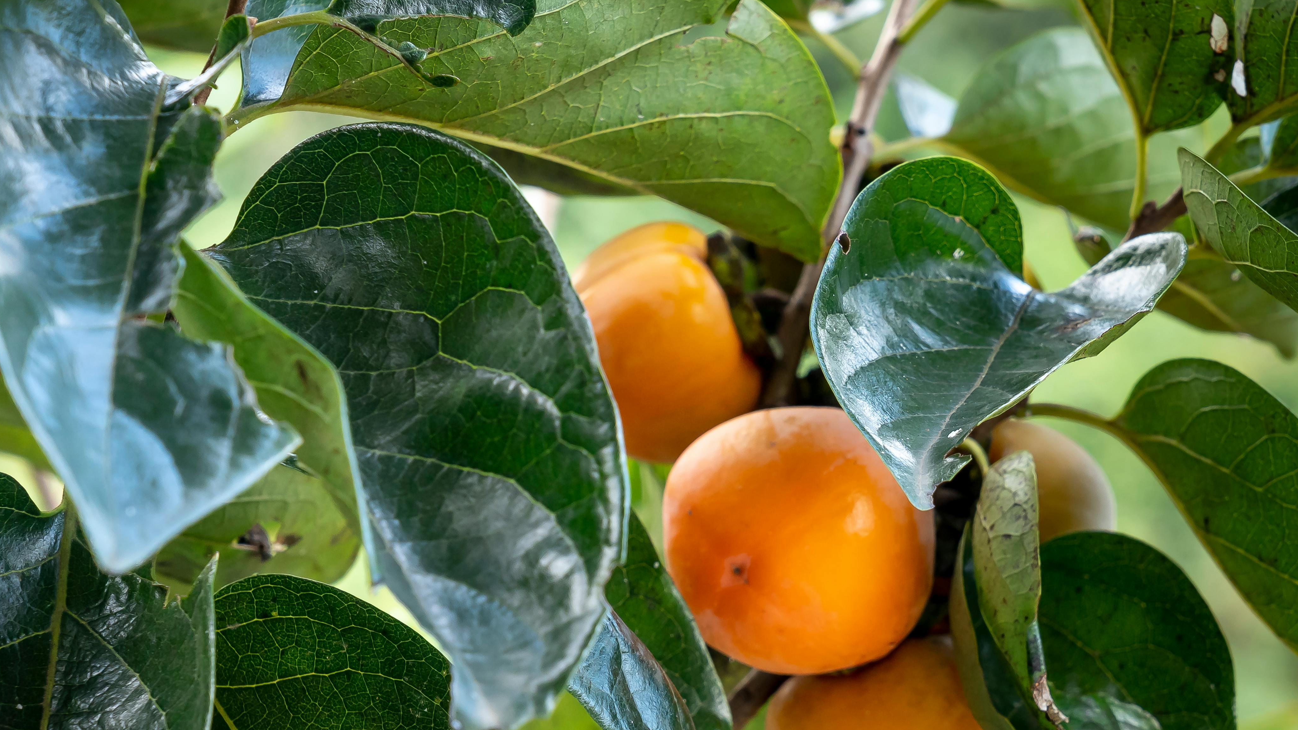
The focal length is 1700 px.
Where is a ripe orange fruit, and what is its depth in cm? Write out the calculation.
Position in the image: (795, 543)
Endpoints: (696, 442), (894, 646)
Apparent size = sqrt((894 - 696)^2 + (646 - 442)^2) = 284 px
Actual size: about 7.3 cm
Distance from the camera = focal length * actual size / apparent size = 1700 * 7.3 / 284 = 43.7 cm
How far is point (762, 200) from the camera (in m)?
0.466
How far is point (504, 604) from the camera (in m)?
0.308
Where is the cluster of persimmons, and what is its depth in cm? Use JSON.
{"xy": [811, 557], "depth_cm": 42.4}
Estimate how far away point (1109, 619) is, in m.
0.459
